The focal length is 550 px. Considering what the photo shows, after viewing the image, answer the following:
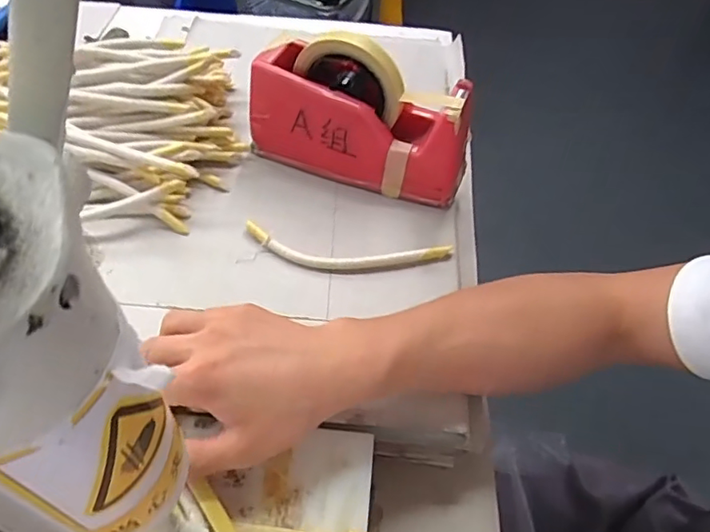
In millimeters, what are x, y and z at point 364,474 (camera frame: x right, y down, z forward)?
(6, 135, 356)

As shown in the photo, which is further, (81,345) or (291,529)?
(291,529)

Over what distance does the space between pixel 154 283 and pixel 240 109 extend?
0.226 m

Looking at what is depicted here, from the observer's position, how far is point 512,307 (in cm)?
39.0

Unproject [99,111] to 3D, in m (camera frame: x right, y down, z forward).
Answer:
(-0.230, -0.140, 0.496)

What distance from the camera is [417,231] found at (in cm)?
48.3

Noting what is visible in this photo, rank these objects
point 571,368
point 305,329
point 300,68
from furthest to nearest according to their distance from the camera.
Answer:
point 300,68 → point 571,368 → point 305,329

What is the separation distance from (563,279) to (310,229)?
212 millimetres

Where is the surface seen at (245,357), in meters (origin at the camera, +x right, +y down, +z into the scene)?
(-0.065, 0.054, 0.325)

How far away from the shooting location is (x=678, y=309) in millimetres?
351

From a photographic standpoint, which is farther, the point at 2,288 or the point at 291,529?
the point at 291,529

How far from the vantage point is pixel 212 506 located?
0.328 metres

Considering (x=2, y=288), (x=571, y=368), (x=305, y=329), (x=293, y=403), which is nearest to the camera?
(x=2, y=288)

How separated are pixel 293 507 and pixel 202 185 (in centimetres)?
29.7

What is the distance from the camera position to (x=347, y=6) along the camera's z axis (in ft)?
4.756

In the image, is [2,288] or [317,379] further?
[317,379]

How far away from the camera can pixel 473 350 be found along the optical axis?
368 mm

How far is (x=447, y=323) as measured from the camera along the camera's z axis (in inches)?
14.55

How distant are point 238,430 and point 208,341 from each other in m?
0.055

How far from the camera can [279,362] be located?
1.076ft

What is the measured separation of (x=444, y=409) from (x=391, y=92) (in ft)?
0.865

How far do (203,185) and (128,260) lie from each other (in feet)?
0.325

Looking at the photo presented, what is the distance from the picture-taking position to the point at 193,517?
12.86 inches
